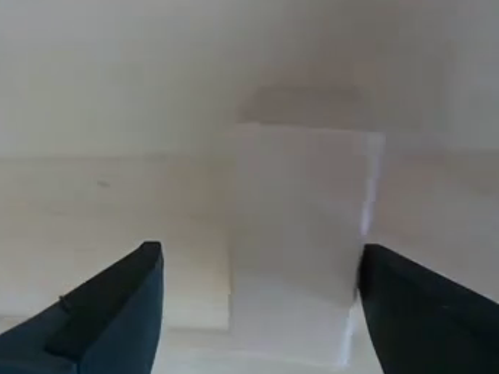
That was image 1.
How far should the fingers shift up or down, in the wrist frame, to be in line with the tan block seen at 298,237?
up by 0.9 cm
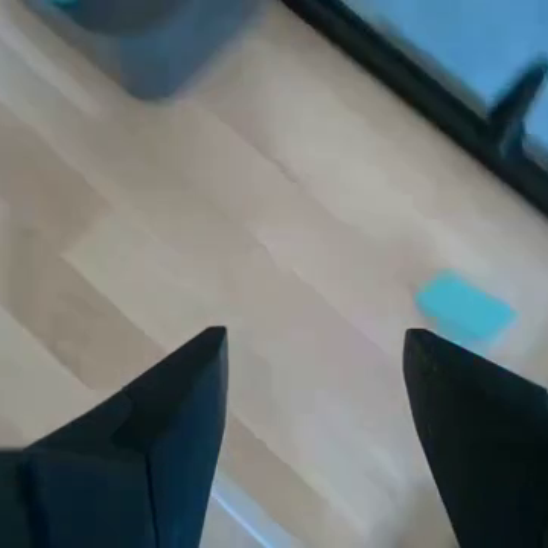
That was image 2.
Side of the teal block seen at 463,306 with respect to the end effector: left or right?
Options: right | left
right
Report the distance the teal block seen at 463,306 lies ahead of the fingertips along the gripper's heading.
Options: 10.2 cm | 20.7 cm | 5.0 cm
20.7 cm
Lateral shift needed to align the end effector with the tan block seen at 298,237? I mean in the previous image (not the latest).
right by 0.8 cm
